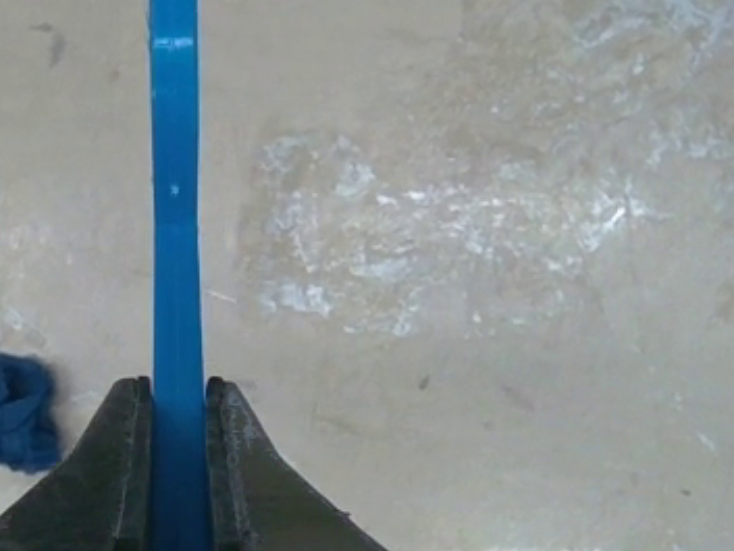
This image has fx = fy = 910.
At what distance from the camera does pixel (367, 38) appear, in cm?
Approximately 37.7 cm
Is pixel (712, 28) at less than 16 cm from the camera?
No
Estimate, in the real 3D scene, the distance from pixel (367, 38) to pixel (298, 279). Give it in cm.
Approximately 10.2 cm
